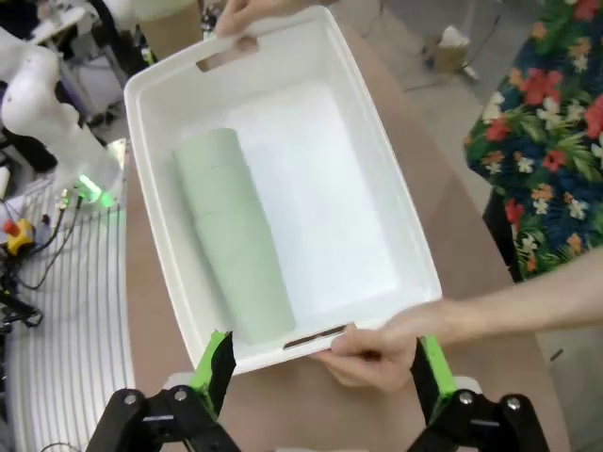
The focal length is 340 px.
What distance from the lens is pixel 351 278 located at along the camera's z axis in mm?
390

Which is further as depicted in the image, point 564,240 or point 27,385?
point 27,385

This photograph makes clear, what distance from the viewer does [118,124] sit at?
84.02 inches

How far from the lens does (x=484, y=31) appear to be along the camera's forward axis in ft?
7.843

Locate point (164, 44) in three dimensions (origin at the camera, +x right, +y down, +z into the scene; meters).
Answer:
(-0.182, -0.256, 0.374)

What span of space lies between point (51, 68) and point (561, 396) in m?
2.099

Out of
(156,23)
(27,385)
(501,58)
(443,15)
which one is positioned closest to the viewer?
(156,23)

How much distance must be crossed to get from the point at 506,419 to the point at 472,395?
0.051 feet

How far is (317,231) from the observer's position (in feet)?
1.311

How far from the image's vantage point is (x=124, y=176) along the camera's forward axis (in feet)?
2.663

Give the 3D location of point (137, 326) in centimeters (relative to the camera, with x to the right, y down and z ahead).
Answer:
(-26.0, 14.1, 48.2)

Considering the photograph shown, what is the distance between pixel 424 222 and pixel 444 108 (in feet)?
5.703

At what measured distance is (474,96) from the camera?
6.409 feet

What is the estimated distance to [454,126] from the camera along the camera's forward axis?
1828 millimetres

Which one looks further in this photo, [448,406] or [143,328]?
[143,328]

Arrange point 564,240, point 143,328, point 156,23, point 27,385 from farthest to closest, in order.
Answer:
point 27,385 → point 143,328 → point 564,240 → point 156,23

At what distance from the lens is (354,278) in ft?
1.280

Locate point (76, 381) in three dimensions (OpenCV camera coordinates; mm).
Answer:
(-489, 315, 577)

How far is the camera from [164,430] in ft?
0.280

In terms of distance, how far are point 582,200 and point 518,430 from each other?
0.451m

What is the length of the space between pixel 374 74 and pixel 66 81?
2269 millimetres

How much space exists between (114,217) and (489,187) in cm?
170.6

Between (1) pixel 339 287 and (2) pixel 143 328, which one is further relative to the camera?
(2) pixel 143 328
